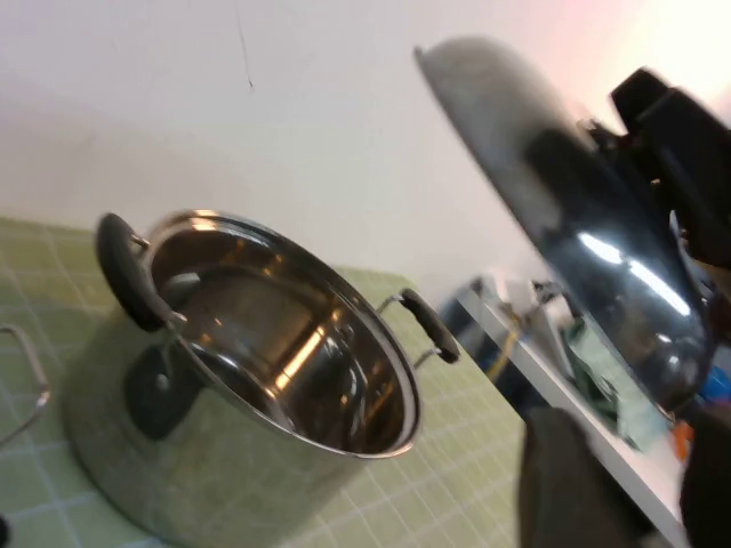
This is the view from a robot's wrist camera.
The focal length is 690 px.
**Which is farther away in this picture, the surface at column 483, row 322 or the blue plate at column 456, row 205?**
blue plate not visible

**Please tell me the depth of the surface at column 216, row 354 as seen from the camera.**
577mm

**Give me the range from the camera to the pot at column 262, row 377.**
605mm

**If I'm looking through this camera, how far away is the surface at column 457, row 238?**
994mm

